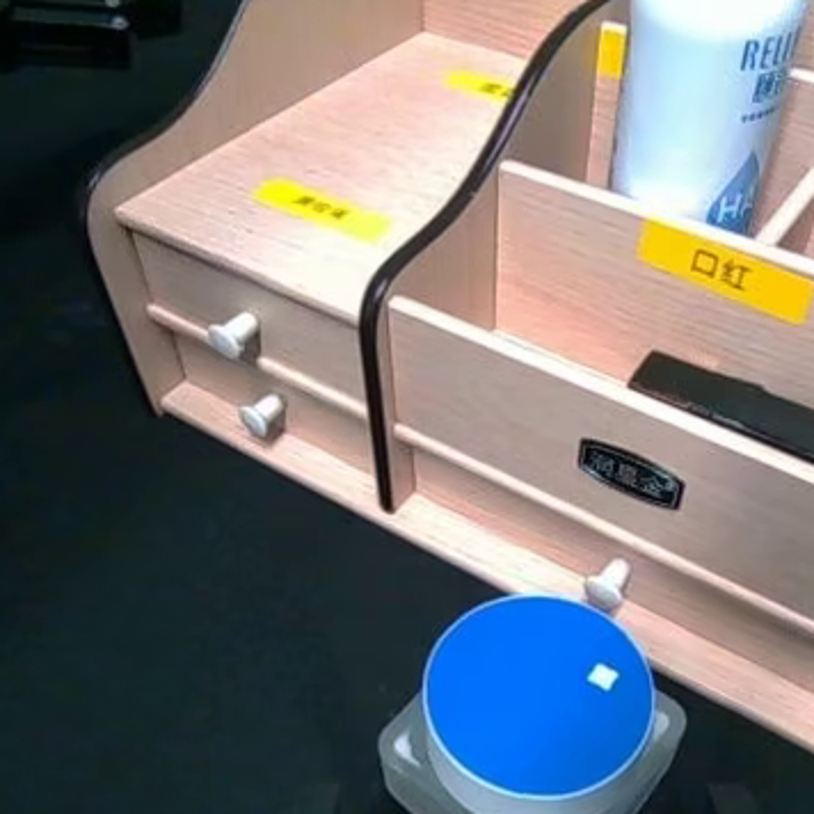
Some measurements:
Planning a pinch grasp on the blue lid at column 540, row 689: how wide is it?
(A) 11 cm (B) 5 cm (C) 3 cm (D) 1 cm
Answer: B
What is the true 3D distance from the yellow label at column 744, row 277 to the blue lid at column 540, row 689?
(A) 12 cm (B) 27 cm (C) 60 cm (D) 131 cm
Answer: A
